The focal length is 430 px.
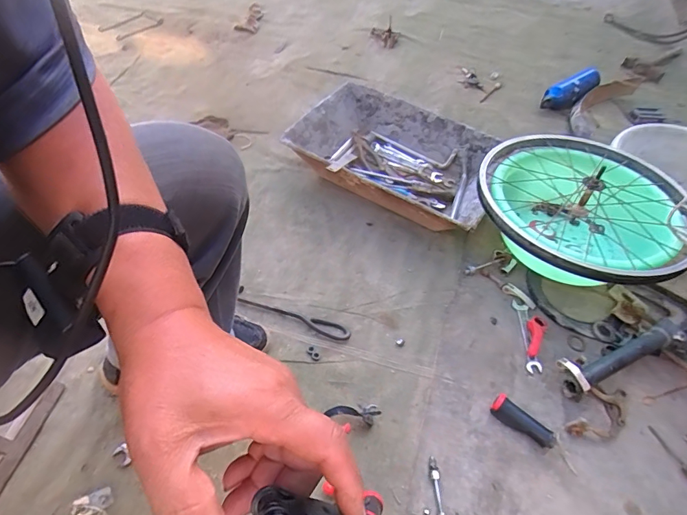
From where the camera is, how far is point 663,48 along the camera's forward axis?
130.5 centimetres

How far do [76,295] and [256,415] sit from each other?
146 mm

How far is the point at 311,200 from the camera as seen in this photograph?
3.288ft

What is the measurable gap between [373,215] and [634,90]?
83.6cm

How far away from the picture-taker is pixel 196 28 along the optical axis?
5.029 ft

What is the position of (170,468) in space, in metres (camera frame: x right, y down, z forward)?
(-0.078, 0.095, 0.192)

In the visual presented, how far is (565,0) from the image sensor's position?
1.513 m

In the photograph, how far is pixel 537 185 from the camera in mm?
845

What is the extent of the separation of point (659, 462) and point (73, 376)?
95.5 centimetres

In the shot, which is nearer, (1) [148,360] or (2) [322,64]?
(1) [148,360]

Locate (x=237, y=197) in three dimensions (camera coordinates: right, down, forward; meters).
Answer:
(-0.104, -0.059, 0.421)

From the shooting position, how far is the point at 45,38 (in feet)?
0.822

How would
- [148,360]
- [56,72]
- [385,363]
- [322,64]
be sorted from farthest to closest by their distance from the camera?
[322,64], [385,363], [56,72], [148,360]

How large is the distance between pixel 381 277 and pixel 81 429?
58.1 cm

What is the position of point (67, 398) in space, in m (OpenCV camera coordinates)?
(-0.446, 0.228, 0.690)

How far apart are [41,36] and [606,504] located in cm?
84.3

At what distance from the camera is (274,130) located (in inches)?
45.68

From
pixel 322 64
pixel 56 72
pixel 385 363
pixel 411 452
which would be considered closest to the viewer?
pixel 56 72

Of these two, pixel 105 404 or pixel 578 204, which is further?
pixel 578 204

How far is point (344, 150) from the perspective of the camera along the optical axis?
3.625 ft

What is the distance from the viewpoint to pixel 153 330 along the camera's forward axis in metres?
0.233

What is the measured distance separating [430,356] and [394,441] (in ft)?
0.536

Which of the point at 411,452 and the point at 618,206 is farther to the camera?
the point at 618,206
